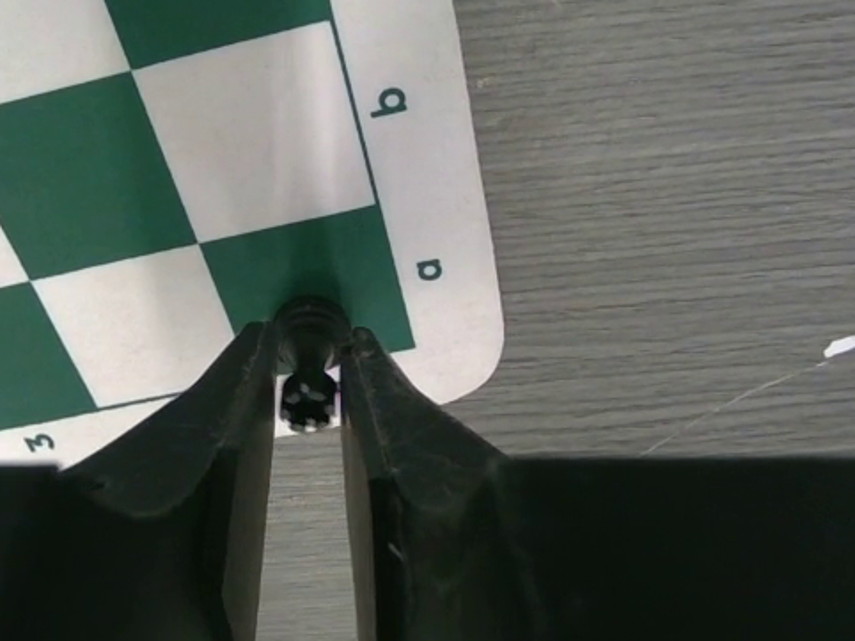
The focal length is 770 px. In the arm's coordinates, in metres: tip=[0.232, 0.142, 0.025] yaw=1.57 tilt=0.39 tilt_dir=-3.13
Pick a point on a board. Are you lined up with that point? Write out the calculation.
Board: pixel (22, 100)
Spot straight below the gripper: (302, 343)
Offset right in the picture ≈ -0.052 m
Offset up in the picture ≈ 0.044 m
Picture right, in the arm's axes = (cos(yaw), sin(yaw)) = (cos(1.57), sin(1.57)) = (0.001, 1.000)
Picture up, in the arm's axes = (-sin(yaw), cos(yaw)) = (-1.000, 0.001)
Move = offset right × picture right + offset up × picture up = -0.052 × (0.001, 1.000) + 0.044 × (-1.000, 0.001) = (-0.044, -0.052) m
Target = tip + move = (0.232, 0.142) + (-0.044, -0.052) = (0.188, 0.090) m
Length of the move = √((-0.044)² + (-0.052)²) = 0.068 m
Lined up (within 0.02 m)? 0.068 ≥ 0.02, so no
